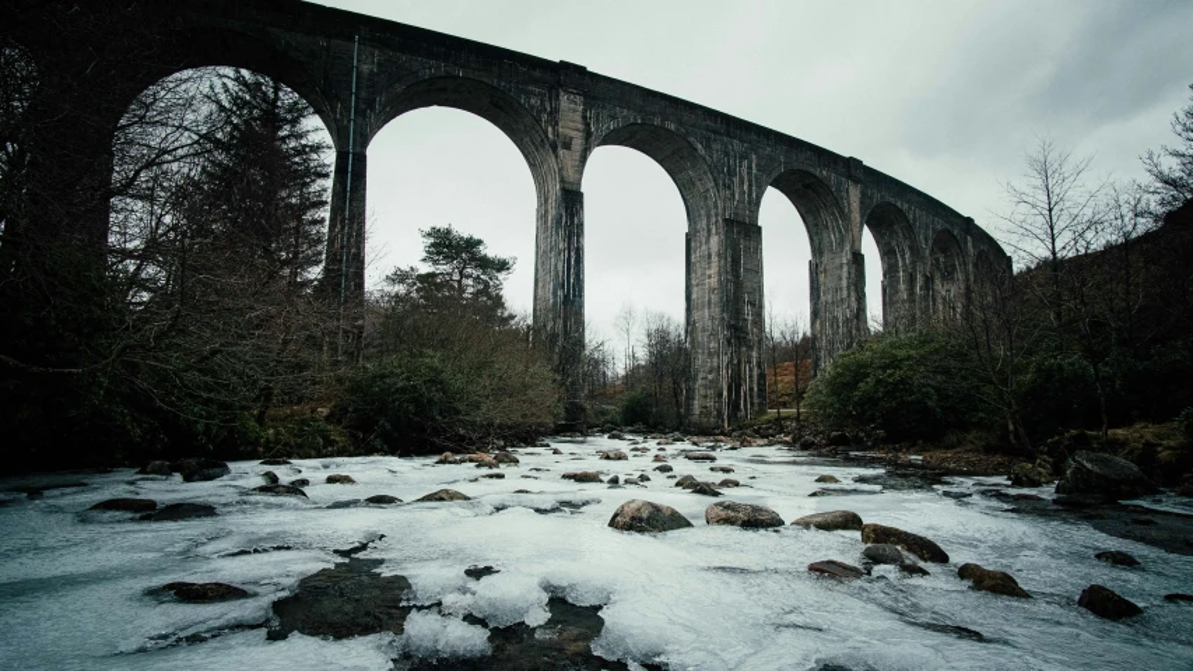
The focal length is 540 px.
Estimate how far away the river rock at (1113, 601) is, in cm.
237.1
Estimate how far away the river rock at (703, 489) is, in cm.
590.2
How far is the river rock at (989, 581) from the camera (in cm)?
266.8
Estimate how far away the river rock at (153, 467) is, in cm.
594.5
